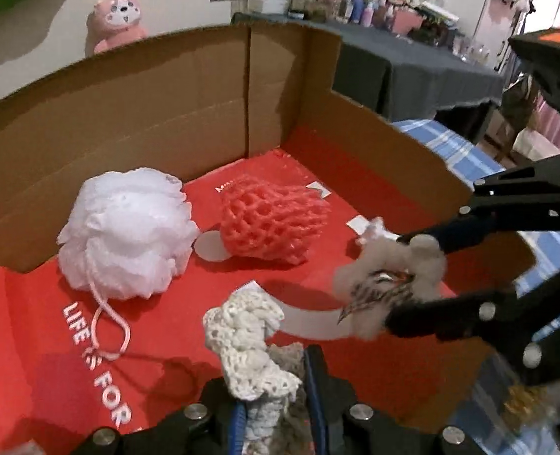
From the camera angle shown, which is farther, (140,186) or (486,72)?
(486,72)

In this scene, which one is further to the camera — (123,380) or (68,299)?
(68,299)

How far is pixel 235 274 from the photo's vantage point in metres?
0.209

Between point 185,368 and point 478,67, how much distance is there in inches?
61.69

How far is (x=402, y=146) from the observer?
23.4 centimetres

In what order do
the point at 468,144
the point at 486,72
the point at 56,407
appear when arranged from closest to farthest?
the point at 56,407 < the point at 468,144 < the point at 486,72

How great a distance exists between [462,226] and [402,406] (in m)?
0.112

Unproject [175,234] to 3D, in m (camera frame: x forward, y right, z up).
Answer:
(0.179, -0.064, -0.003)

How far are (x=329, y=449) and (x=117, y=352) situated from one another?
0.499 feet

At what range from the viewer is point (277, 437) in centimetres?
8.4

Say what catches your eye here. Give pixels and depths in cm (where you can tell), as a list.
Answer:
- white bath pouf (127, 238): 15.4 cm
- red mesh sponge (274, 226)
- open cardboard box (157, 96): 19.7 cm

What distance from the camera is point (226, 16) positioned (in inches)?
36.59

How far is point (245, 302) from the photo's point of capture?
9.7 centimetres

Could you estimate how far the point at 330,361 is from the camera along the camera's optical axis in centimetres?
17.3

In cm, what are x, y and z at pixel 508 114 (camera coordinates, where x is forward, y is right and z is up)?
(152.6, 151.1, 83.7)

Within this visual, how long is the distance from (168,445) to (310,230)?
0.161 m

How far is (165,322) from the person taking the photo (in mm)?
178

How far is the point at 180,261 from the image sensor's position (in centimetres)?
19.1
